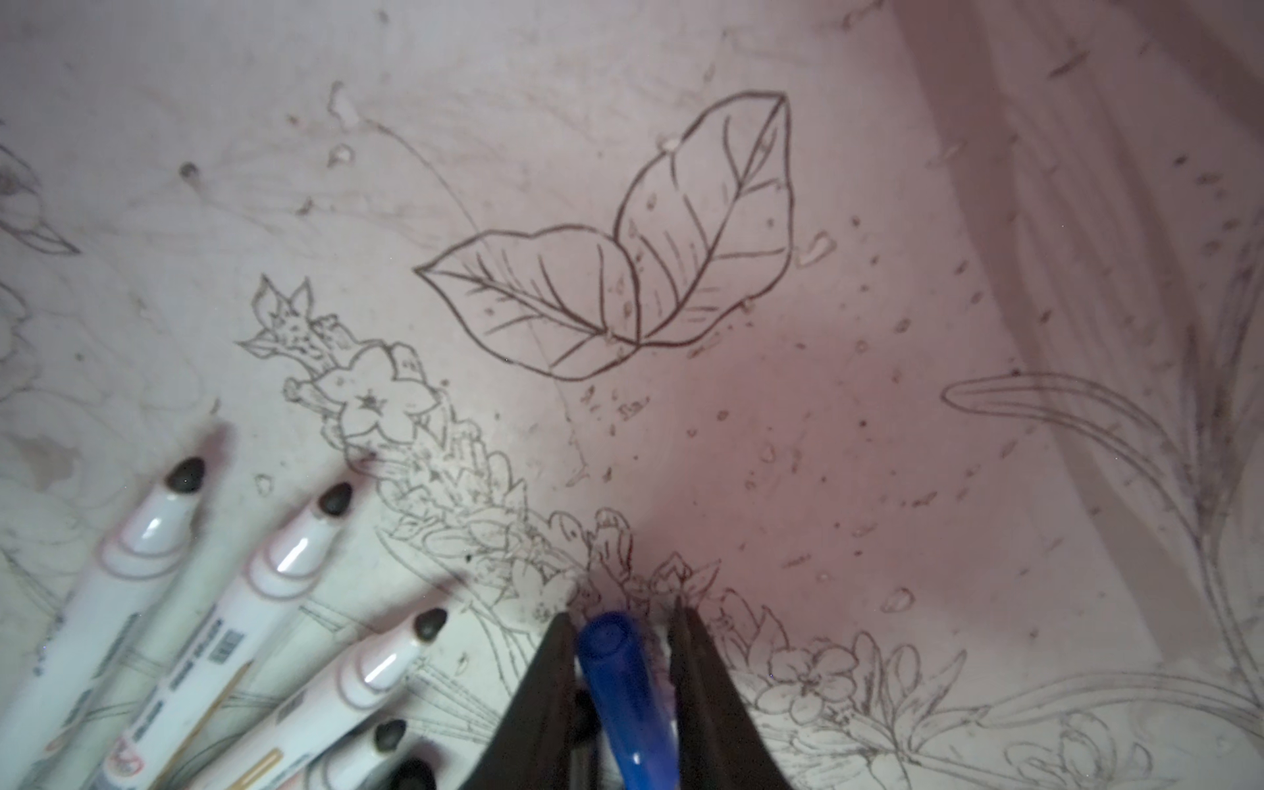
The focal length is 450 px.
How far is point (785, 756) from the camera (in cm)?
10.6
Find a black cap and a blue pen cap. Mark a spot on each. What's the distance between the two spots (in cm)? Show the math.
Black cap: pixel (186, 475), depth ~ 8.2 cm
Blue pen cap: pixel (607, 646), depth ~ 9.1 cm
Offset in the image plane ~ 8.5 cm
Depth offset = 9.1 - 8.2 = 0.9 cm
Distance = sqrt(offset in the image plane**2 + depth offset**2) = sqrt(8.5**2 + 0.9**2) = 8.5 cm
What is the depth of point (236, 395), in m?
0.086
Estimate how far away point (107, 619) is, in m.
0.088
